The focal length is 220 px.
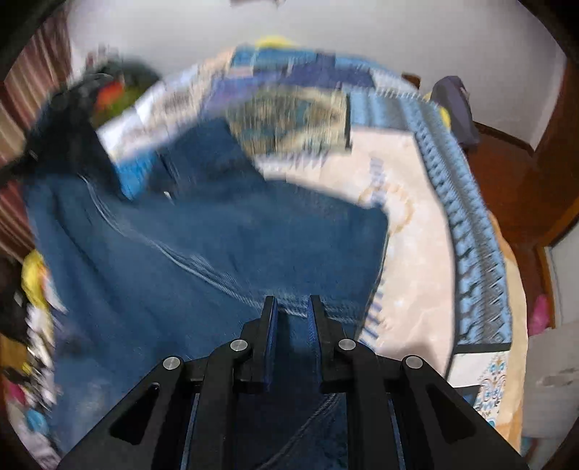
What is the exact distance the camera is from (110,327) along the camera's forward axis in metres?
0.121

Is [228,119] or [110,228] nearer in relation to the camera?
[110,228]

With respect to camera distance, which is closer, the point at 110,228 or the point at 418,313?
the point at 418,313

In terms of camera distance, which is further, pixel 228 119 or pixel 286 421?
pixel 228 119

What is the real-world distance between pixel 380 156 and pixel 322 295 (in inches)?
7.11

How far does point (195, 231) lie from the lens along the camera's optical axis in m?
0.179

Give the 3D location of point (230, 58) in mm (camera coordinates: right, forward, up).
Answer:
(-188, 482, 568)

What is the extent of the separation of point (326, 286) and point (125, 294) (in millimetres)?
158

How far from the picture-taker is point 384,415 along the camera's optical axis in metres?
0.043

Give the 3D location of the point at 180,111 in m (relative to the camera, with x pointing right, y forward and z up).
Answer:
(-0.298, 0.462, 0.353)

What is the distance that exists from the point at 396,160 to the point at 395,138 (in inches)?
2.00

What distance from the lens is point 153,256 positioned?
161 mm

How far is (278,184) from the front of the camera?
221 mm

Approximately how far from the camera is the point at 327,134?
26.0cm

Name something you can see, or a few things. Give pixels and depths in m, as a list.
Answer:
- jeans [202, 246]: 0.169 m
- bed cover [416, 224]: 0.170 m

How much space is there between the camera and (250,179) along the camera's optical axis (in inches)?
9.17

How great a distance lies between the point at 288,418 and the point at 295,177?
0.224m

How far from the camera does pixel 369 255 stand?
0.524 feet
